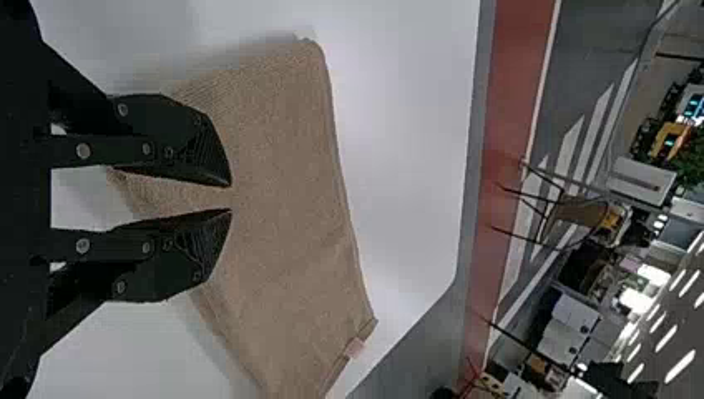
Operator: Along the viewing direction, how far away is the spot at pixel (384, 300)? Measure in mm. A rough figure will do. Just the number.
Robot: 564
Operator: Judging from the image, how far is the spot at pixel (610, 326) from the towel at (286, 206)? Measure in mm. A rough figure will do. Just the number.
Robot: 9887
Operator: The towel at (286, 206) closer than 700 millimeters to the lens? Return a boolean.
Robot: True
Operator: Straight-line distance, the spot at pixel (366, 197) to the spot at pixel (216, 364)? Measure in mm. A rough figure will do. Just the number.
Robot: 233
